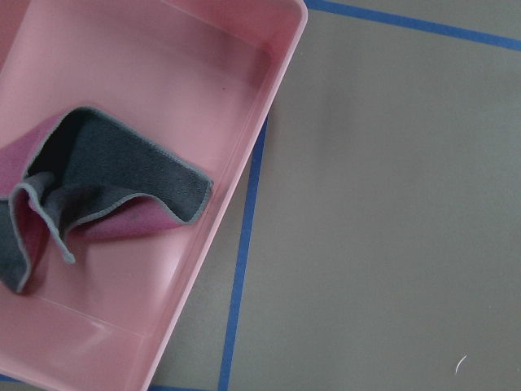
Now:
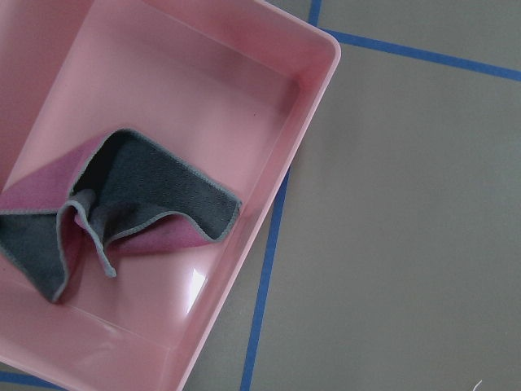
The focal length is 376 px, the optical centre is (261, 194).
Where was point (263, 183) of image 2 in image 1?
[233, 160]
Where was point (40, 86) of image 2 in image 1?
out of view
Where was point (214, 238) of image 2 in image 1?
[186, 220]
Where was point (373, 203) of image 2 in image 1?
[351, 178]
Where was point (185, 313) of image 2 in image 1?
[158, 299]
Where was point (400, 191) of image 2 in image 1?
[379, 164]
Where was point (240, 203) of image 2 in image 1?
[211, 182]
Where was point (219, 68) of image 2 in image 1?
[184, 39]
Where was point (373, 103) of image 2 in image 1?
[348, 72]
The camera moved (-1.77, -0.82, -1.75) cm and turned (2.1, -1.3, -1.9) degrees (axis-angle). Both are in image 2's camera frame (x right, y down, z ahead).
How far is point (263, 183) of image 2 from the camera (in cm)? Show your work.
Match in image 1: (233, 160)
Lens distortion: small
Corrected for the turn = (233, 160) rotated by (-2.1, 1.3, 1.9) degrees = (243, 173)
Parallax in x = 243 − 263 = -20 px
Pixels from centre = 243 − 261 = -18 px
Depth = (focal length × move right − pixels from centre × move ahead) ÷ parallax = (376 × (-1.77) − (-18) × (-1.75)) ÷ (-20) = (-665.52 − 31.5) ÷ (-20) = -697.02 ÷ (-20) = 34.9 cm
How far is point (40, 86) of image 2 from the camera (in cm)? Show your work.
Match in image 1: out of view, so can't triangulate
Estimated depth ≈ 35.7 cm
